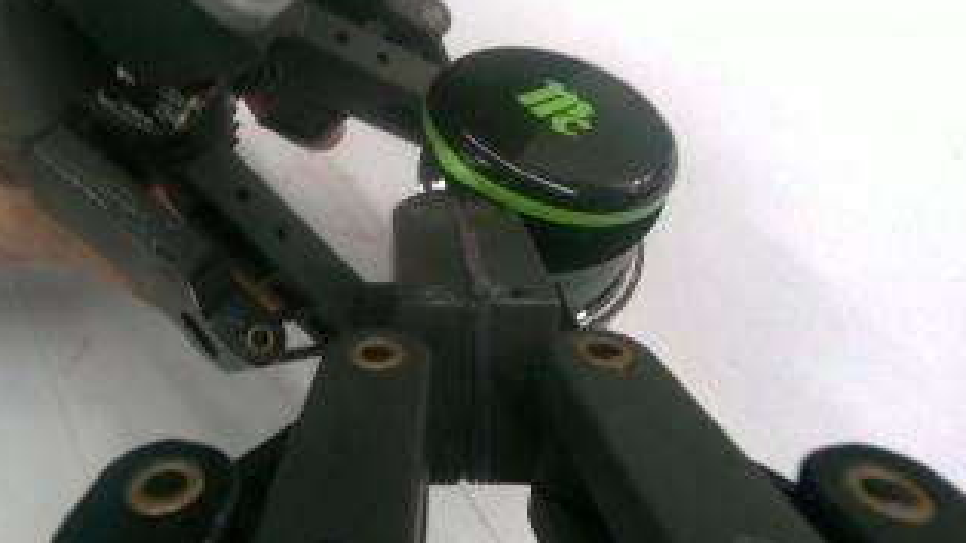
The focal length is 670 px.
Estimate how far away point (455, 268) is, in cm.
8.1
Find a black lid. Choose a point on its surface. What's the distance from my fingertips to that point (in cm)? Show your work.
Where the fingertips would meet: at (441, 246), depth ≈ 11.2 cm
Black lid: at (544, 136), depth ≈ 10.6 cm
Ahead = object depth − fingertip depth = 10.6 − 11.2 = -0.6 cm
Right of the fingertips ≈ 1.6 cm
Down from the fingertips ≈ -1.8 cm
Straight-line distance = √(ahead² + right² + down²) = √((-0.6)² + 1.6² + (-1.8)²) = 2.5 cm
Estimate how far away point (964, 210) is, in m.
0.205
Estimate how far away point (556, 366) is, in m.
0.069
